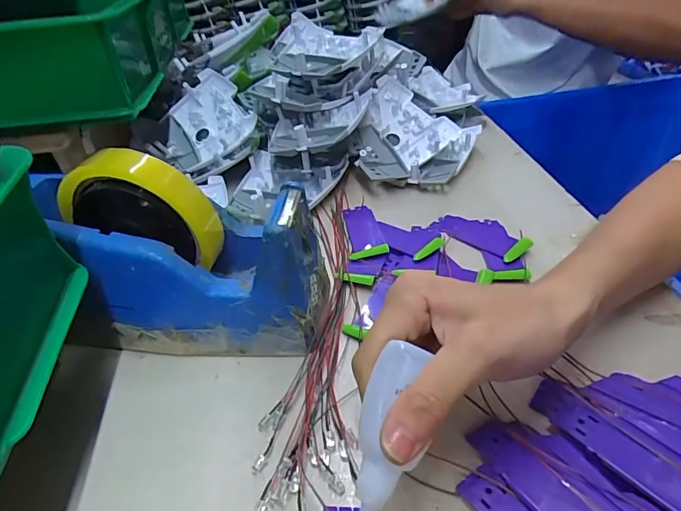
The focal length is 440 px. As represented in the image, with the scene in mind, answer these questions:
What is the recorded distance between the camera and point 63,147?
1.167 feet

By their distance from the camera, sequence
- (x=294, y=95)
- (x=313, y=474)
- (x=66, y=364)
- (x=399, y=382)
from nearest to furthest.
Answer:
1. (x=399, y=382)
2. (x=313, y=474)
3. (x=66, y=364)
4. (x=294, y=95)

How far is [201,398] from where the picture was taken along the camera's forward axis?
264mm

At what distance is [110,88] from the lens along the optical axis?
35.0 cm

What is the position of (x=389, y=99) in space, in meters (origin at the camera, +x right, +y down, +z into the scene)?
(0.051, -0.163, 0.455)

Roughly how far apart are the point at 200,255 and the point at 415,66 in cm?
34.3

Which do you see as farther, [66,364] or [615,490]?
[66,364]

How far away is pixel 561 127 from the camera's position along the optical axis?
727 millimetres

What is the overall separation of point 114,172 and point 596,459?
0.945 ft

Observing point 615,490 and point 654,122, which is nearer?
point 615,490

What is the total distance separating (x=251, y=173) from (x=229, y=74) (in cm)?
12.4

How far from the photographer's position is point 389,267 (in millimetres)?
337

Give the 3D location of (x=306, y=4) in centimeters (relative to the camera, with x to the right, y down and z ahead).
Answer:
(-6.5, -47.9, 83.3)

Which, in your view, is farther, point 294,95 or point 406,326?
point 294,95

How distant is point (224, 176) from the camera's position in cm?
41.7

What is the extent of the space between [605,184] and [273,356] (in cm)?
70.2

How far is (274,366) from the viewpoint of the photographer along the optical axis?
278 mm

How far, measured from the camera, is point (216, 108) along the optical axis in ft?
1.479

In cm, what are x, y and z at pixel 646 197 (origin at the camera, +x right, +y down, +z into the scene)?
(21.2, -4.0, 30.2)

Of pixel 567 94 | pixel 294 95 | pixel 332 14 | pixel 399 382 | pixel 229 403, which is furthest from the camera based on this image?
pixel 332 14

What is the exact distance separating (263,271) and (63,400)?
0.153 meters

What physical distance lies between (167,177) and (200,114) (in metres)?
0.230

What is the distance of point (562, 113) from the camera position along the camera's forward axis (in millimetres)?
726
